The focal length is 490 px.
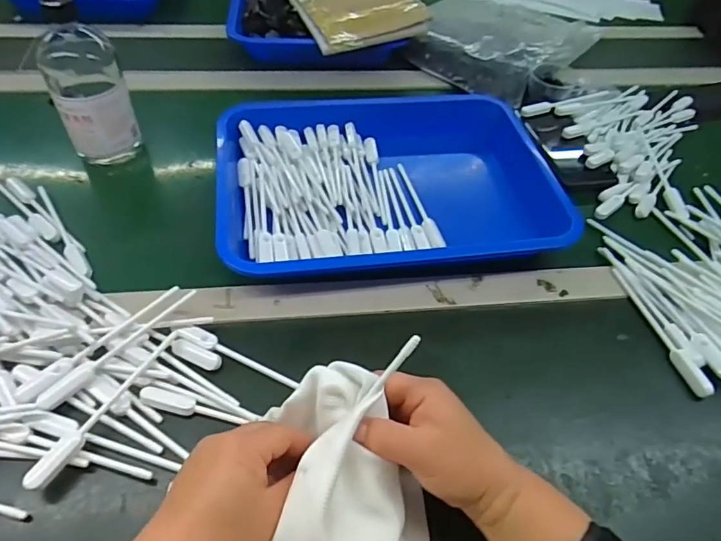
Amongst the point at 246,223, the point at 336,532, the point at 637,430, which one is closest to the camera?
the point at 336,532

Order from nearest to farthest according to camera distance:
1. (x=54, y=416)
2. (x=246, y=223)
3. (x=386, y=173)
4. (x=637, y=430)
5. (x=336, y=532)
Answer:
(x=336, y=532) < (x=54, y=416) < (x=637, y=430) < (x=246, y=223) < (x=386, y=173)

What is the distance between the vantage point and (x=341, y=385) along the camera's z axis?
320mm

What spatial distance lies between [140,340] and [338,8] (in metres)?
0.570

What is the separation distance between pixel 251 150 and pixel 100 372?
0.296 meters

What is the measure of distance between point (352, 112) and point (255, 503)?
483mm

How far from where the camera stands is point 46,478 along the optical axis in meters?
0.336

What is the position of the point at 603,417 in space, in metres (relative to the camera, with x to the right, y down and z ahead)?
(0.204, 0.123, 0.419)

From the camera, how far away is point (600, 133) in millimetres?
666

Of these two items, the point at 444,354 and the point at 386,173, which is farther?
the point at 386,173

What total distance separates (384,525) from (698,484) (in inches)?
10.46

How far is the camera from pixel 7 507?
335 millimetres

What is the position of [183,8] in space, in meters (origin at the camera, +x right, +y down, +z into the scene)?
(-0.307, -0.455, 0.846)

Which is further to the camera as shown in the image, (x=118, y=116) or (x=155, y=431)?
(x=118, y=116)

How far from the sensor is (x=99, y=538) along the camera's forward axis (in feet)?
1.077

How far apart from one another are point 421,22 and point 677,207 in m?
0.419

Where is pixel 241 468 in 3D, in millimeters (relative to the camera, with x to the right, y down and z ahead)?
(-69, 114, 281)

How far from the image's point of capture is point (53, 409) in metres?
0.374

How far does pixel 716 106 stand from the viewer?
0.744 m

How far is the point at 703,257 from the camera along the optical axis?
1.751ft

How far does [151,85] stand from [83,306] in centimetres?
36.1

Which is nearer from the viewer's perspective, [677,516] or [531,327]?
[677,516]

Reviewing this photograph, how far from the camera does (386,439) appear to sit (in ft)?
1.003
